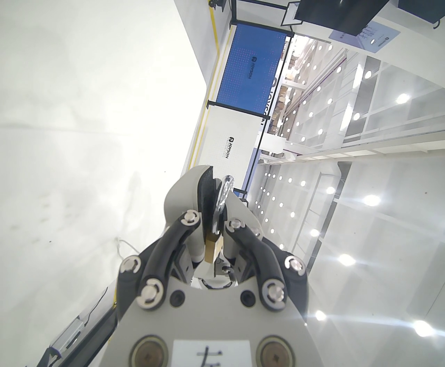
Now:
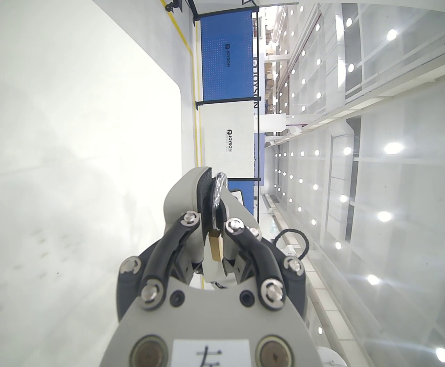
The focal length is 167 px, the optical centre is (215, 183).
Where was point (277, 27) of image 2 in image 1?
[303, 57]
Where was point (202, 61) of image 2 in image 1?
[226, 64]
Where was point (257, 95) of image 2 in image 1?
[267, 114]
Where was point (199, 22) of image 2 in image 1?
[235, 27]
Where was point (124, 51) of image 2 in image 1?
[176, 39]
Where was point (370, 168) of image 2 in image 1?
[346, 211]
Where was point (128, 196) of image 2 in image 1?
[134, 178]
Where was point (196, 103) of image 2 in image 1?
[208, 102]
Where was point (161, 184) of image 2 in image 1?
[163, 173]
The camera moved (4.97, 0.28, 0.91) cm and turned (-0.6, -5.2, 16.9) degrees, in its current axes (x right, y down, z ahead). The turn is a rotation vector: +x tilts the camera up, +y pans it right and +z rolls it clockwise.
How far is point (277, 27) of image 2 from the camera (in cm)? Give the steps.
In image 1: (303, 57)
Lens distortion: too large to triangulate
Depth ≈ 564.6 cm
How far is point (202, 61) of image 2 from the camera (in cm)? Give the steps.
In image 1: (226, 64)
Lens distortion: small
Corrected for the turn = (226, 64) rotated by (0.6, 5.2, -16.9) degrees = (205, 61)
Parallax in x = 205 − 202 = 3 px, too small to triangulate
Depth ≈ 273.3 cm
